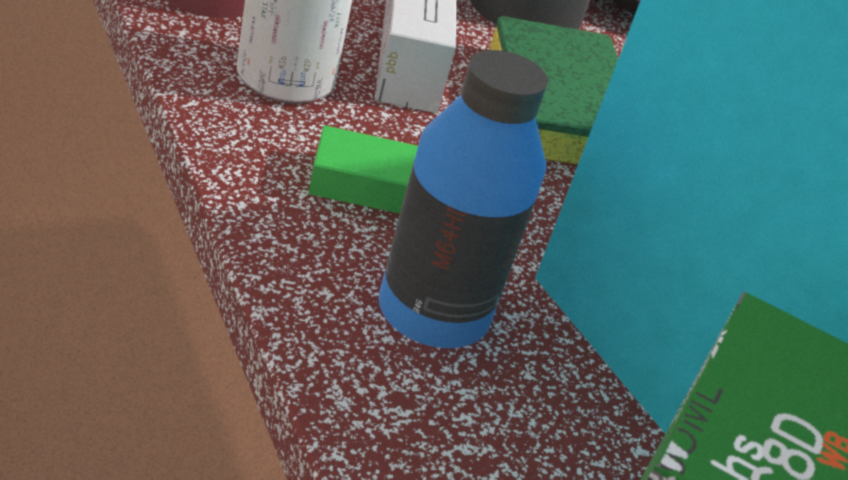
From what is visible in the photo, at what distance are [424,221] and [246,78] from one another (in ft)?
0.613

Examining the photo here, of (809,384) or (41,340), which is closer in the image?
(809,384)

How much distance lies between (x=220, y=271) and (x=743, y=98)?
0.755ft

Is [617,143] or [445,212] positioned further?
[617,143]

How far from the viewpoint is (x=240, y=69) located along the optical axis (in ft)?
1.885

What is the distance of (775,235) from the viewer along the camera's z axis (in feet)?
1.261

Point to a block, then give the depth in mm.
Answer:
[362, 169], 514 mm

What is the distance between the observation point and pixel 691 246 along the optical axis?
420mm

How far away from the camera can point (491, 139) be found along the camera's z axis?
405 mm

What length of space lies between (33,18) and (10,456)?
1050 millimetres

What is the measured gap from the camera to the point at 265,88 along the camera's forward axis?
56.7 centimetres

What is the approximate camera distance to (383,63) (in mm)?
581

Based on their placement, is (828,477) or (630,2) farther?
(630,2)

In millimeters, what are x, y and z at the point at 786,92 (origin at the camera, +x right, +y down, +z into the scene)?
(122, -50, 370)

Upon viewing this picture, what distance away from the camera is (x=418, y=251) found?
436 mm

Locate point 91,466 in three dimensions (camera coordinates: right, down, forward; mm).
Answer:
(-411, 280, 1362)

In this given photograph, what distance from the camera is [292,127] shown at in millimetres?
560

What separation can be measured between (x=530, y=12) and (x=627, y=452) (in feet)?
1.092
